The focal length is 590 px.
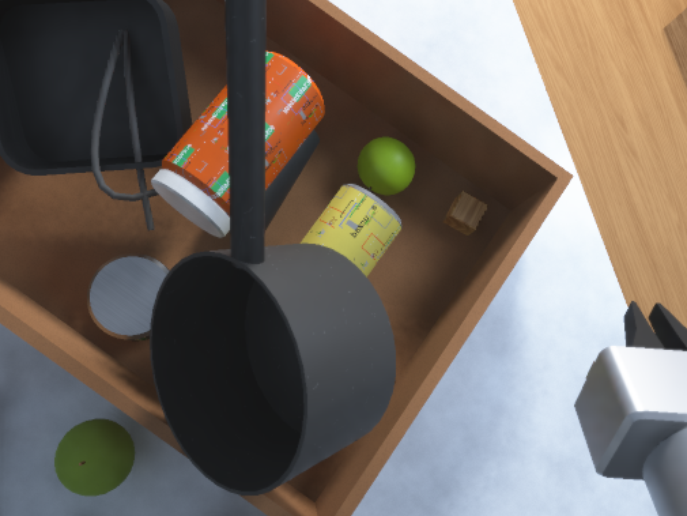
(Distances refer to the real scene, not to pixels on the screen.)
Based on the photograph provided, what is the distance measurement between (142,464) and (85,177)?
30.1cm

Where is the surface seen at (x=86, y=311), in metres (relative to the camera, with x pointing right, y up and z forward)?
(-0.261, -0.054, 0.597)

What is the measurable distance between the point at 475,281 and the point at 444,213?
0.340ft

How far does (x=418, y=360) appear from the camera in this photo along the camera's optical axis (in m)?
0.581

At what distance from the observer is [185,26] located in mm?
663

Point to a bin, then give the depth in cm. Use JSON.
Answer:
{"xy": [64, 71], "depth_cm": 56.1}

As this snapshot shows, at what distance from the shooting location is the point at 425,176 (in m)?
0.657

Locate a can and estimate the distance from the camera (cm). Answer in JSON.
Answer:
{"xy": [125, 294], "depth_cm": 57.0}

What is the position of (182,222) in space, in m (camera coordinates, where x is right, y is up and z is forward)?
(-0.169, 0.037, 0.623)

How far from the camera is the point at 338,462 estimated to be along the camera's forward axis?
0.593 meters

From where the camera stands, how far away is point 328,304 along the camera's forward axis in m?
0.383

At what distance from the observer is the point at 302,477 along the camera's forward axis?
0.587m

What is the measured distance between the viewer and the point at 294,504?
0.514 meters

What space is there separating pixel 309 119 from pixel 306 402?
0.268 meters

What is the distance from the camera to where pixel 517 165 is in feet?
1.869

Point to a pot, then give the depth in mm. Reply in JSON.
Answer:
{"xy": [241, 332], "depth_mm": 519}
